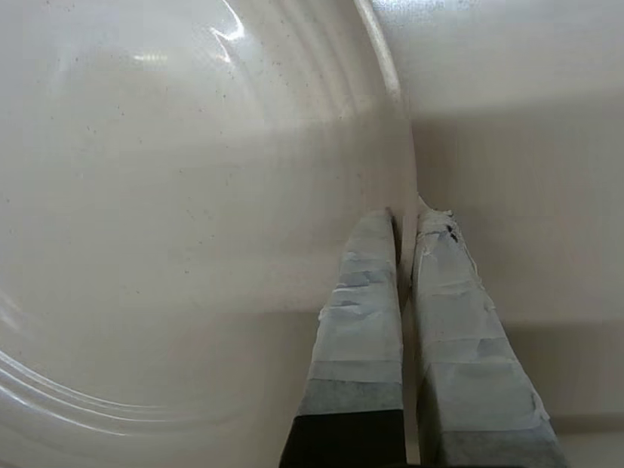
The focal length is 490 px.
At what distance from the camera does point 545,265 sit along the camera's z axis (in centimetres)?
14.2

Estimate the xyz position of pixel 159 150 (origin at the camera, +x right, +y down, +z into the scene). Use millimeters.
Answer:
(-47, -26, 159)

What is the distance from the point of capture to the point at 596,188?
132mm

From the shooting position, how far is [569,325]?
0.146 m

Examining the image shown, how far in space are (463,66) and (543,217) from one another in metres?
0.050

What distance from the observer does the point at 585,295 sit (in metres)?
0.142

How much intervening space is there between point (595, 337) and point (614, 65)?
0.271ft

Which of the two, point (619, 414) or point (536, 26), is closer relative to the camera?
point (536, 26)

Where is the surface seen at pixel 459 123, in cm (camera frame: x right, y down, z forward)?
(4.3, -3.2, 13.6)

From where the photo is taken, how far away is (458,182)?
0.141m

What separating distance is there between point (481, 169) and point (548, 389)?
0.079 m

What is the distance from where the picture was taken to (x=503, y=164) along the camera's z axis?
5.36 inches

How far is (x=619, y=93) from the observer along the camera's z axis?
12.4cm

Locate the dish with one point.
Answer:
[127, 223]

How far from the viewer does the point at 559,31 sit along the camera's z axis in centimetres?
12.3

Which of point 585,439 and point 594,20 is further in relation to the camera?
point 585,439

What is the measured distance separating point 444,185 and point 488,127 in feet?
0.067
